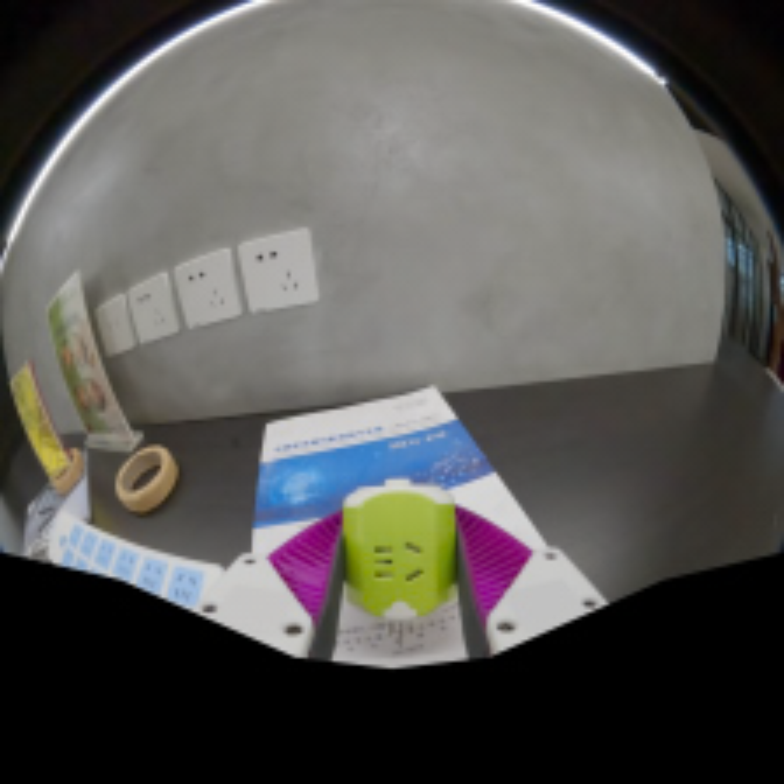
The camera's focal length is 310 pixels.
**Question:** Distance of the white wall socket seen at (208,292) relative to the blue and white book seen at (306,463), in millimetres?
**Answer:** About 242 mm.

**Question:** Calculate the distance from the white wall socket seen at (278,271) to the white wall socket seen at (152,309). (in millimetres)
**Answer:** About 204 mm, straight-line.

